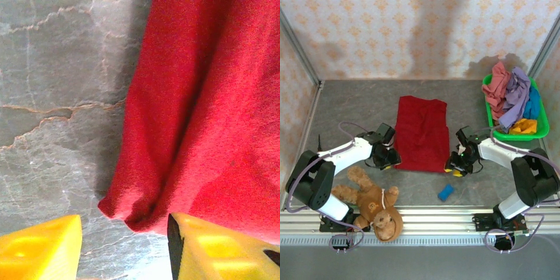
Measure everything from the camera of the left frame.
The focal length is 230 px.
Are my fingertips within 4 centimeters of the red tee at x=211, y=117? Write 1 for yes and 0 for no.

0

